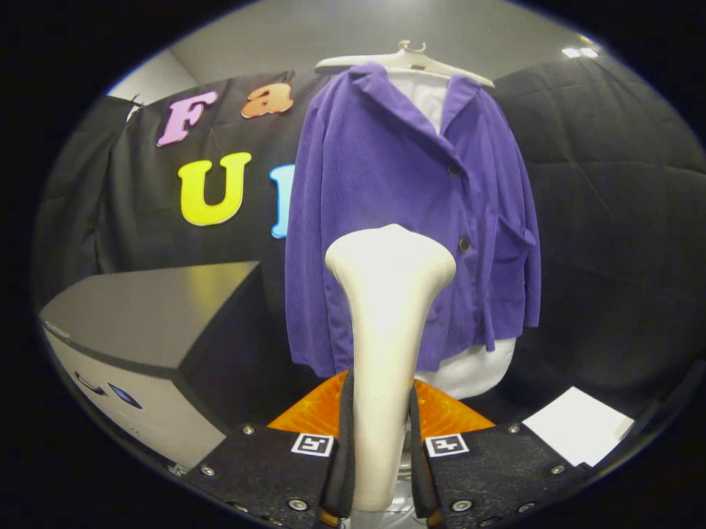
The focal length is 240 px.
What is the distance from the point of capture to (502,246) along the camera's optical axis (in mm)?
305

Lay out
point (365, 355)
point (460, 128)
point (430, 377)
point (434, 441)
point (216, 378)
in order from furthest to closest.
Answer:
point (430, 377), point (460, 128), point (216, 378), point (365, 355), point (434, 441)

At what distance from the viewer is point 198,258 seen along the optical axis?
769 mm

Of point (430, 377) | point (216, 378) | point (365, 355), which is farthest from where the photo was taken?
point (430, 377)

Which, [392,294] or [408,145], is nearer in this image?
[392,294]

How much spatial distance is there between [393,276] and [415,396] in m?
0.078

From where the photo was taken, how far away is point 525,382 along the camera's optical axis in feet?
2.130

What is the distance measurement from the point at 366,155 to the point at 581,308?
757 millimetres

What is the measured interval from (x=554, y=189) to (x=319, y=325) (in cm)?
81.7

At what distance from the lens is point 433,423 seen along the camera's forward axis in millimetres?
76

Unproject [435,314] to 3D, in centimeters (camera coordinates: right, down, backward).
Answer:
(11.5, 8.1, -31.6)

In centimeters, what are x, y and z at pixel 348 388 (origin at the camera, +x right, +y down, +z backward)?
(-0.4, 7.5, -11.3)

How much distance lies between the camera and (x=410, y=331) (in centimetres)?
12.5

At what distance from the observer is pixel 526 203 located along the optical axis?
327mm

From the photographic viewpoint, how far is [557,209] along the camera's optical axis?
54.2cm

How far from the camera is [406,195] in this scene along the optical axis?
1.031ft

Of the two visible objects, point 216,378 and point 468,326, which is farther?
point 468,326

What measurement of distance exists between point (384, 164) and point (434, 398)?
0.315 meters

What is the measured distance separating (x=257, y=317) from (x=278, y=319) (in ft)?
1.780

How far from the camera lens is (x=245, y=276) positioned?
302mm

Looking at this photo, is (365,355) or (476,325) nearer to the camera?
(365,355)

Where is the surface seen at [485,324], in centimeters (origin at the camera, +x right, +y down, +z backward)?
(19.0, 9.9, -30.0)

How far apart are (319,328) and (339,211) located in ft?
0.610
